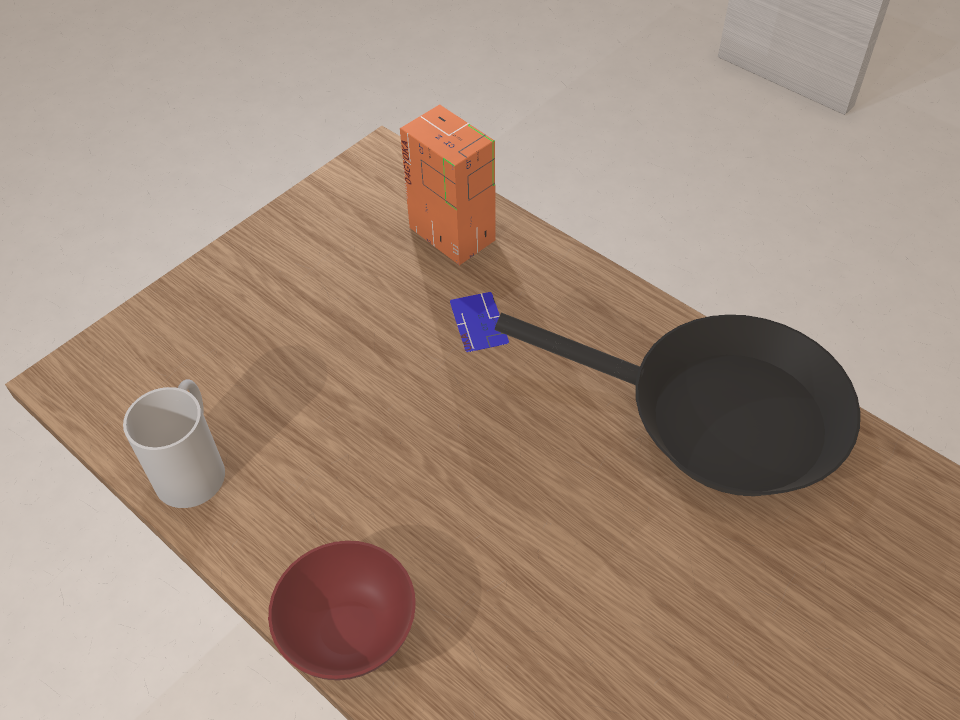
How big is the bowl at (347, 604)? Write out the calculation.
True span ≈ 13.6 cm
Edges: (289, 662), (394, 558)
Span in pixels = √((394 - 289)² + (662 - 558)²) = 148 px
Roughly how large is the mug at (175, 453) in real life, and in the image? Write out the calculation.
True span ≈ 13.0 cm
Edges: (155, 390), (192, 506)
Span in pixels = √((192 - 155)² + (506 - 390)²) = 122 px
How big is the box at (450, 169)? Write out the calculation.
True span ≈ 19.3 cm
Edges: (444, 108), (460, 264)
Span in pixels = √((460 - 444)² + (264 - 108)²) = 157 px
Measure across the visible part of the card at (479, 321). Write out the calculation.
True span ≈ 5.3 cm
Edges: (458, 328), (499, 315)
Span in pixels = √((499 - 458)² + (328 - 315)²) = 43 px
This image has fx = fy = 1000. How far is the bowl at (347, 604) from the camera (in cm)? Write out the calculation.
Depth = focal length · true span / span in pixels = 1000 · 13.6 / 148 = 91.9 cm
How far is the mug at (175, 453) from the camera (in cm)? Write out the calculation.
Depth = focal length · true span / span in pixels = 1000 · 13.0 / 122 = 106.6 cm
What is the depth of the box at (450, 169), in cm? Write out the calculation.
Depth = focal length · true span / span in pixels = 1000 · 19.3 / 157 = 122.9 cm
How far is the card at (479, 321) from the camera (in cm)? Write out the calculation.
Depth = focal length · true span / span in pixels = 1000 · 5.3 / 43 = 123.3 cm
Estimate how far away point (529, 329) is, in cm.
112.1
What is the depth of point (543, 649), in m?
0.962
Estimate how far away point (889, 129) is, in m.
2.606
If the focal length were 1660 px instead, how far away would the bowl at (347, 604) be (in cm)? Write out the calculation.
Depth = focal length · true span / span in pixels = 1660 · 13.6 / 148 = 152.5 cm
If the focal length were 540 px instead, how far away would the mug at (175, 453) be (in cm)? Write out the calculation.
Depth = focal length · true span / span in pixels = 540 · 13.0 / 122 = 57.5 cm
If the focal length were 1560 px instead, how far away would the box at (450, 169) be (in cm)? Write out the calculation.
Depth = focal length · true span / span in pixels = 1560 · 19.3 / 157 = 191.8 cm
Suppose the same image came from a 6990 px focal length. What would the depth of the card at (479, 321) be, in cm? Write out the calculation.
Depth = focal length · true span / span in pixels = 6990 · 5.3 / 43 = 861.6 cm
